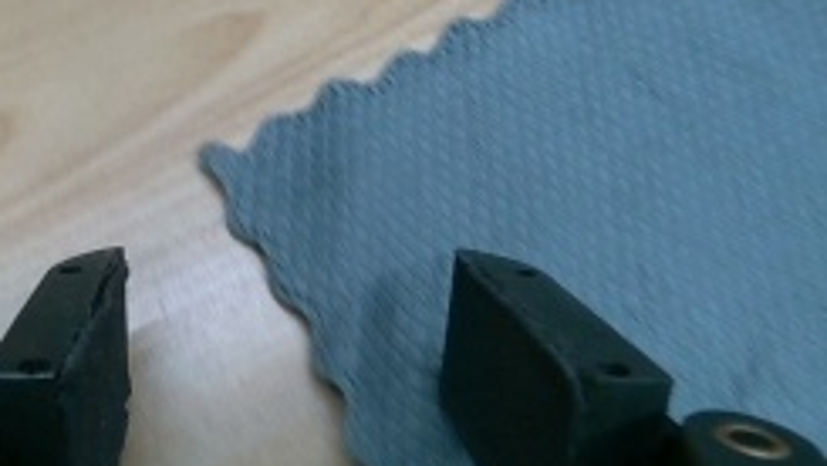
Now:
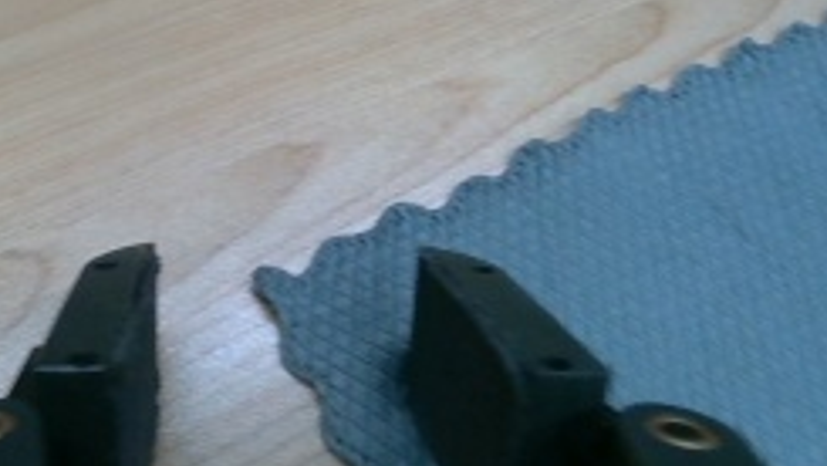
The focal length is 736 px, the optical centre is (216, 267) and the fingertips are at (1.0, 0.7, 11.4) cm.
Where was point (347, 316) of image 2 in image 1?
[289, 184]
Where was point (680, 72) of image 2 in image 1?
out of view
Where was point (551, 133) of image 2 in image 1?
[481, 5]
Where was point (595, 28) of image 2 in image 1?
out of view
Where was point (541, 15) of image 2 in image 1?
out of view
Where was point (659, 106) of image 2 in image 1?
out of view
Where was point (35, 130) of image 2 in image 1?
out of view
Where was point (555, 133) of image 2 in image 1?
[484, 5]
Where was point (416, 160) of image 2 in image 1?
[353, 26]
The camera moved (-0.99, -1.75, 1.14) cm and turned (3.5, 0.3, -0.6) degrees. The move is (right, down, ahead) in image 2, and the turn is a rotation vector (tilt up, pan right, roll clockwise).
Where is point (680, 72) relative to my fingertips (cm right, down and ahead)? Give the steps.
In image 1: out of view, so can't triangulate
Estimated depth ≈ 14.2 cm
Right of the camera = (x - centre x) · depth / focal length = (680 - 216) · 14.2 / 736 = 9.0 cm
Down from the camera = (y - centre y) · depth / focal length = (72 - 267) · 14.2 / 736 = -3.8 cm
From the fingertips = (right, down, depth) - fingertips = (9.0, -3.8, 14.2) - (1.0, 0.7, 11.4) = (8.0, -4.5, 2.8) cm
Between the fingers? no
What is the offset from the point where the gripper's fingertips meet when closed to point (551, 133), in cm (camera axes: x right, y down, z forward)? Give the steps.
In image 1: (481, 5)
Lens distortion: small
With the camera's turn undone = (481, 5) rotated by (-3.5, -0.3, 0.6) degrees = (474, 58)
Parallax in x = 474 - 551 = -77 px
Pixels from centre = 474 - 216 = 258 px
Depth = (focal length · move right - pixels from centre · move ahead) / parallax = (736 · (-0.99) - 258 · 1.14) / (-77) = (-728.64 - 294.12) / (-77) = -1022.76 / (-77) = 13.3 cm
Right of the camera = (x - centre x) · depth / focal length = (551 - 216) · 13.3 / 736 = 6.1 cm
Down from the camera = (y - centre y) · depth / focal length = (133 - 267) · 13.3 / 736 = -2.4 cm
From the fingertips = (right, down, depth) - fingertips = (6.1, -2.4, 13.3) - (1.0, 0.7, 11.4) = (5.1, -3.1, 1.9) cm
Between the fingers? no
